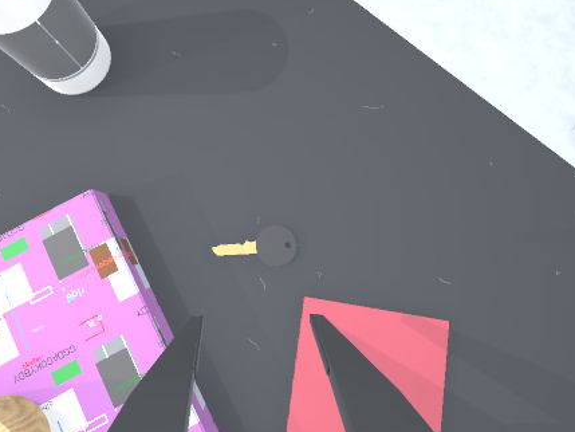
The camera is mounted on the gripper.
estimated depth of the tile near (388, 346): 0.229 m.
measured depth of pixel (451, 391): 0.234 m.
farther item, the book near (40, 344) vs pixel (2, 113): Pixel (2, 113).
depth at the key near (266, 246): 0.226 m.
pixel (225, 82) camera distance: 0.236 m.
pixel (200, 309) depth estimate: 0.221 m.
